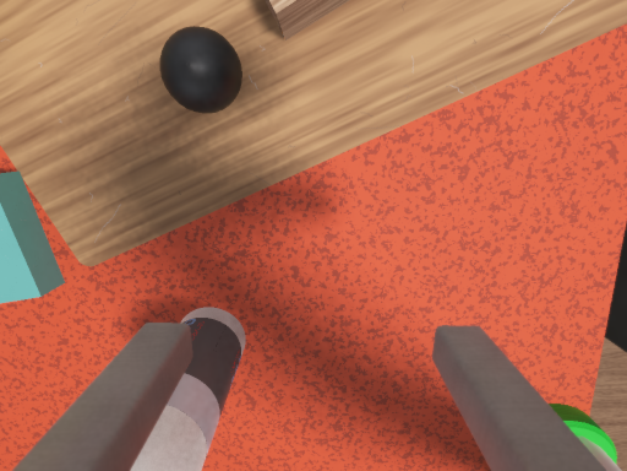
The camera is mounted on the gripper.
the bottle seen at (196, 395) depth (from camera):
6.9 inches
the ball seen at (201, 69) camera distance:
6.6 inches
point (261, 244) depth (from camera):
9.3 inches
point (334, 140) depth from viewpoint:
8.5 inches
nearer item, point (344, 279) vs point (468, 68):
point (468, 68)
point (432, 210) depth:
9.0 inches
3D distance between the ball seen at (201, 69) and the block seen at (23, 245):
6.5 inches
